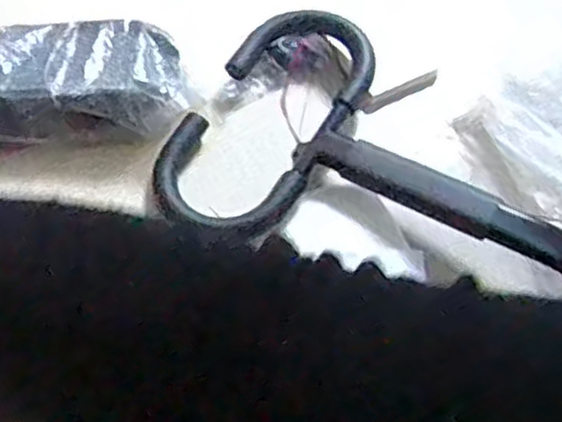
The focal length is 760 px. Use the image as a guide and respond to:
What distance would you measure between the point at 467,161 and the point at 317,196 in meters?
0.256

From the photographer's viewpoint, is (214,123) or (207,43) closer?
(214,123)

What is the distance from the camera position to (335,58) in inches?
43.25

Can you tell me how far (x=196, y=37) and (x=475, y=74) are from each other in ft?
2.481

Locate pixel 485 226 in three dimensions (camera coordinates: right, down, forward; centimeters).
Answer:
(23.6, 1.7, 91.7)

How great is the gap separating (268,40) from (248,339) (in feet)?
2.429

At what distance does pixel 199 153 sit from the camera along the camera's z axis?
3.389 feet

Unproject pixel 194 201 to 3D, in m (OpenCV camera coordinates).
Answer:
(-0.112, -0.013, 0.987)

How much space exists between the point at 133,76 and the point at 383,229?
374mm

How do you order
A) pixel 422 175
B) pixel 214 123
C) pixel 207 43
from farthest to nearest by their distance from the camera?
pixel 207 43 → pixel 214 123 → pixel 422 175

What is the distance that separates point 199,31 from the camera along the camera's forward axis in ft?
6.654

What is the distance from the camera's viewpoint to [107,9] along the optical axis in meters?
1.893

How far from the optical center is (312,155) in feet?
3.272

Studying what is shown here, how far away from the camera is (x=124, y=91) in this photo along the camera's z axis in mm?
959

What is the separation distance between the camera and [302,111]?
1.073 meters

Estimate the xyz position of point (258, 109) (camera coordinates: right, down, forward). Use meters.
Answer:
(-0.032, -0.143, 1.067)

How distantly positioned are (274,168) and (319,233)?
107mm

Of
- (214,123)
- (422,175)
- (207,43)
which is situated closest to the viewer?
(422,175)

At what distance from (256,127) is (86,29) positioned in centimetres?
27.3

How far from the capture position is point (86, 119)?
975mm

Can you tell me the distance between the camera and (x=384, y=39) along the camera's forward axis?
5.768 feet

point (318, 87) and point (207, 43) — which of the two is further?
point (207, 43)

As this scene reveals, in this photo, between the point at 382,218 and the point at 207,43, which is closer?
the point at 382,218
